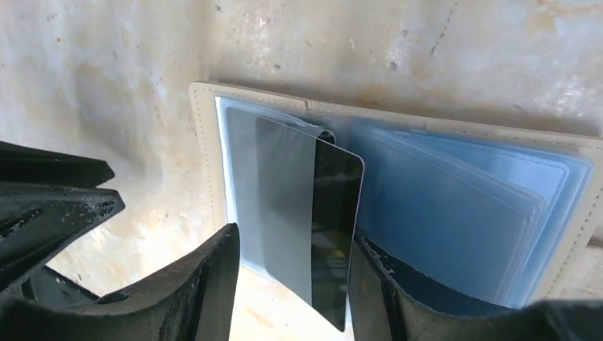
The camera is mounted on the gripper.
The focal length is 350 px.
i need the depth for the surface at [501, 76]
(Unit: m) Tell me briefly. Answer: The surface at [501, 76] lies at roughly 0.119 m from the camera.
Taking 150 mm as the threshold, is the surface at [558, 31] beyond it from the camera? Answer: No
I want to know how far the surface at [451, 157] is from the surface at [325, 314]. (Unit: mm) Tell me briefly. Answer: The distance from the surface at [451, 157] to the surface at [325, 314] is 88 mm.
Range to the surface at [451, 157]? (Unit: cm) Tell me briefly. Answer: The camera sees the surface at [451, 157] at a depth of 12.8 cm.
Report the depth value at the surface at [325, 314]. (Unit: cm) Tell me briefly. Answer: The surface at [325, 314] sits 15.6 cm from the camera.
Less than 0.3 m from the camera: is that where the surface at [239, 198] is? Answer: Yes
